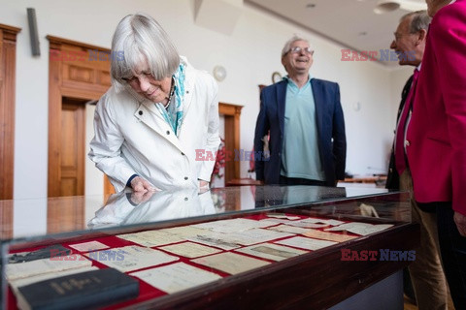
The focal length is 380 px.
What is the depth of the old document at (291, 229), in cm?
134.3
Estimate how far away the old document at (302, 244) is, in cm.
113.5
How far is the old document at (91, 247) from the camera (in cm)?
108.7
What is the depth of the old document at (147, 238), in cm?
117.5
